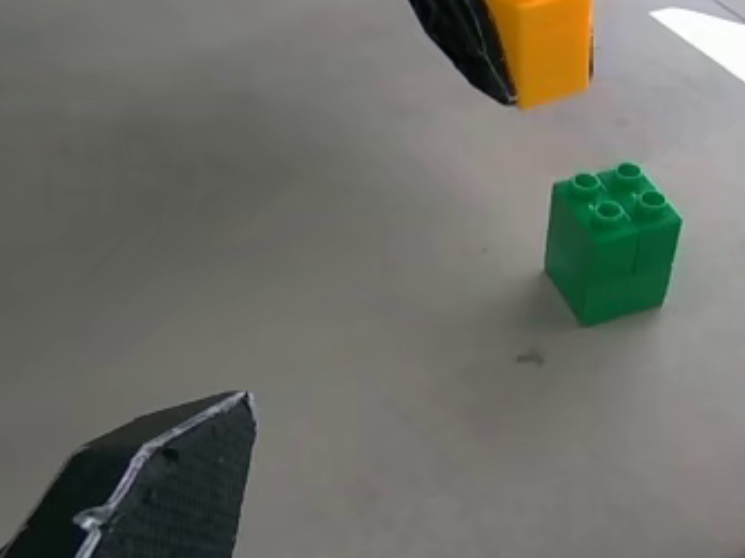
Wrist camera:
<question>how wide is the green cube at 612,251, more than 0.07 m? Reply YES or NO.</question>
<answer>NO</answer>
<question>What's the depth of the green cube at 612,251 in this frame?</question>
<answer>Roughly 26.3 cm</answer>
